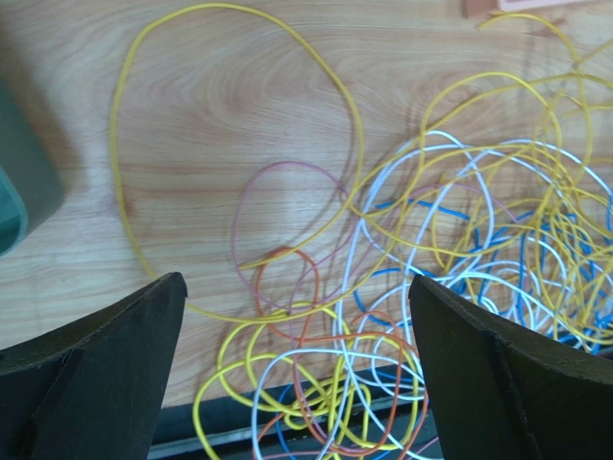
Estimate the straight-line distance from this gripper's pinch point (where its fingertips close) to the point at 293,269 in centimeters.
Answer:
8.2

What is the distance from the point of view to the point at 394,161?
0.764 feet

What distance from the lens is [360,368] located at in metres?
0.26

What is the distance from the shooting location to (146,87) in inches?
7.47

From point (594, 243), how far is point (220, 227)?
0.848 ft

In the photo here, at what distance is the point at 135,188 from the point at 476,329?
0.17 metres

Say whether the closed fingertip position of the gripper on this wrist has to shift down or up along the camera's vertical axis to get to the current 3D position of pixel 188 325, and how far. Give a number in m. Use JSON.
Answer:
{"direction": "down", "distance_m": 0.031}

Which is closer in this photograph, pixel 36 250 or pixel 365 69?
pixel 36 250

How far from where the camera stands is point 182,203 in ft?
0.68

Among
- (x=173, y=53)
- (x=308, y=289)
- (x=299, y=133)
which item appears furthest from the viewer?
(x=308, y=289)

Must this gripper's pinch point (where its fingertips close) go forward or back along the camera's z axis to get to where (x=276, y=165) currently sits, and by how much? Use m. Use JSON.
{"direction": "forward", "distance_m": 0.066}

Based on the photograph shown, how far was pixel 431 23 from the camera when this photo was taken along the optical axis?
0.22 m

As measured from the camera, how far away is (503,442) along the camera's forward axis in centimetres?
8.1

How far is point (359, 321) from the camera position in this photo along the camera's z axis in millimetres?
250

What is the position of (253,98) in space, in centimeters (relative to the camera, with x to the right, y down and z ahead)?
(-2.6, -6.5, 20.5)

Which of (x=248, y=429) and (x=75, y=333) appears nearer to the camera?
(x=75, y=333)

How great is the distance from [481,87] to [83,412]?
0.810 feet

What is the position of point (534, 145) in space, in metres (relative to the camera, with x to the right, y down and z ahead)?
(0.142, -0.052, 0.260)

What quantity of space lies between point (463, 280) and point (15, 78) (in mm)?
257

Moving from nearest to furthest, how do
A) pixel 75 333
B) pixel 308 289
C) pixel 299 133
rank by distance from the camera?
pixel 75 333 < pixel 299 133 < pixel 308 289

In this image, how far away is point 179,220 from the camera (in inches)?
8.18

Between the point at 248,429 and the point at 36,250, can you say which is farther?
the point at 248,429

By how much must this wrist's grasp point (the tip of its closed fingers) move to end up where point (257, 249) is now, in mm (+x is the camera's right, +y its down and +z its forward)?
(-23, -10, 74)

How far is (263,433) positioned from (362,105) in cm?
19.8

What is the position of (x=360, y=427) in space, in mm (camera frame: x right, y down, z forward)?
(35, 127, 266)

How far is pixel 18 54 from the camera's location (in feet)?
0.56

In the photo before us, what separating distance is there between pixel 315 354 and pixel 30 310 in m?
0.15
